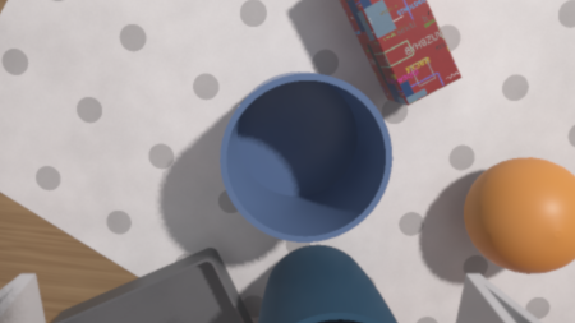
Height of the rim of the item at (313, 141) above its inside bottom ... 0.074 meters
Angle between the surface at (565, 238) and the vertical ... 81 degrees
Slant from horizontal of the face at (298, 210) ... 89 degrees
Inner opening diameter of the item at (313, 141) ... 0.075 meters
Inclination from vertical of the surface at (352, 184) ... 1 degree
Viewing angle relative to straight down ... 11 degrees
